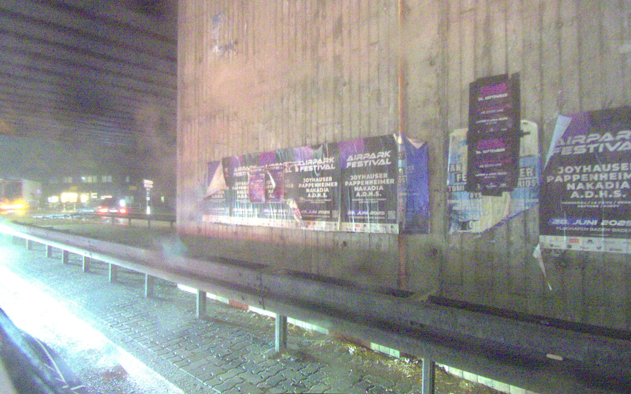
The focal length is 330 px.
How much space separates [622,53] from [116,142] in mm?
21953

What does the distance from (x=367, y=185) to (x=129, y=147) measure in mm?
22161

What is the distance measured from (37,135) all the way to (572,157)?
73.4ft

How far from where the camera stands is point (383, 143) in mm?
2850

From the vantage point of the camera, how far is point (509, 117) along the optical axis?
2237 millimetres

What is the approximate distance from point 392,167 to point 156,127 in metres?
15.7

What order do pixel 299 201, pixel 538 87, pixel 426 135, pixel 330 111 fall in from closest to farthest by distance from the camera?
1. pixel 538 87
2. pixel 426 135
3. pixel 330 111
4. pixel 299 201

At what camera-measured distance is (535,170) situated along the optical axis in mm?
2172

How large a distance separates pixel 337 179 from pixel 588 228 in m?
1.88

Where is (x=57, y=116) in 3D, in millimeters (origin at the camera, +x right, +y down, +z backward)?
(-10710, -3282, -13871)

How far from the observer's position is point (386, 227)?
2.79 meters

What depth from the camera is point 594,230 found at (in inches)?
77.6

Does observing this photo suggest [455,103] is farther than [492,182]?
Yes

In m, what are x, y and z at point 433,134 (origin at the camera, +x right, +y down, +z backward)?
(0.99, -0.48, -2.63)

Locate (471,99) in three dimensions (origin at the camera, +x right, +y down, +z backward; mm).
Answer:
(1177, -687, -2398)

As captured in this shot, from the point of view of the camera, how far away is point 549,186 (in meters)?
2.08

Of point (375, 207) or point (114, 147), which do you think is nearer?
point (375, 207)

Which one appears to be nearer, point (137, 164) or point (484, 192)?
point (484, 192)

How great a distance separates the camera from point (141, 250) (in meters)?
9.03

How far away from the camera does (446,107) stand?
101 inches

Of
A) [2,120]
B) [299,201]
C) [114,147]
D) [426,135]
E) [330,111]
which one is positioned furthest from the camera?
[114,147]

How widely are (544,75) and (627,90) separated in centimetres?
42

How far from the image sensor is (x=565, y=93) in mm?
2049
